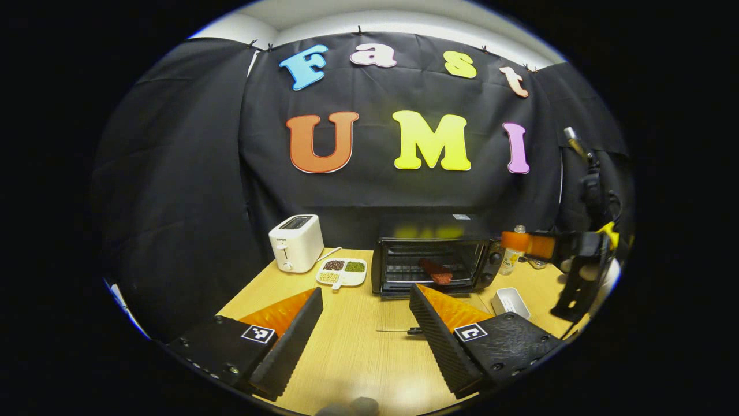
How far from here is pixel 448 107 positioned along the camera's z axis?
2.093ft

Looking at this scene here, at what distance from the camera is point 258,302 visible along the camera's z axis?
39.6 cm

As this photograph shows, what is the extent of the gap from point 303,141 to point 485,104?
85.3 cm

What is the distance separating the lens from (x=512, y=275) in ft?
1.395

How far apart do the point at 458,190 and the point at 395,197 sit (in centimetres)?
28.8

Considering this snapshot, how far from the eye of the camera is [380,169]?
730 millimetres

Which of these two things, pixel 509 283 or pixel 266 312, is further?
pixel 509 283

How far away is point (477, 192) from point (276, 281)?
2.954 ft

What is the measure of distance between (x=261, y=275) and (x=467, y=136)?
3.393ft

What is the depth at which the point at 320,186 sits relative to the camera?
74.0cm

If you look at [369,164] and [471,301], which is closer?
[471,301]

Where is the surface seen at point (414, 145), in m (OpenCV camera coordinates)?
(0.196, -0.316, 0.703)

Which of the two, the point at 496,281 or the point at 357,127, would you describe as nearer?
the point at 496,281

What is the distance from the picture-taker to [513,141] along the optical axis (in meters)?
0.623

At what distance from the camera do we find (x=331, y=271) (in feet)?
1.778

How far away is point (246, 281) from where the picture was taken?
70.0 centimetres

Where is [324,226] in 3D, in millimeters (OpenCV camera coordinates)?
(-189, 72, 786)

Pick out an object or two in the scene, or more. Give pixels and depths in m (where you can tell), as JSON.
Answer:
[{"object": "smooth wood-grain table", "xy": [358, 341], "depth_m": 0.306}, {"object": "oven", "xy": [432, 259]}]
